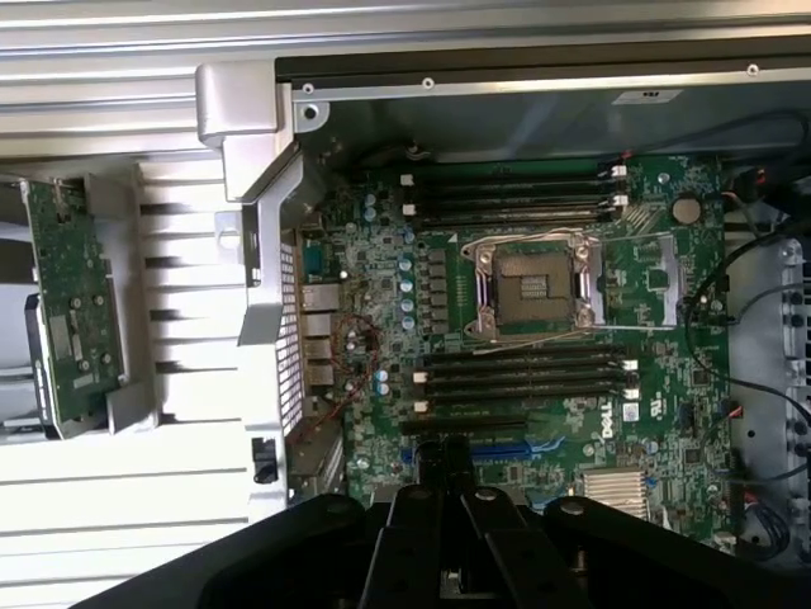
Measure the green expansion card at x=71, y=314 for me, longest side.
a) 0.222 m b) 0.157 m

b

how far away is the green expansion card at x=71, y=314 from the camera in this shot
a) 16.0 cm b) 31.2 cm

b

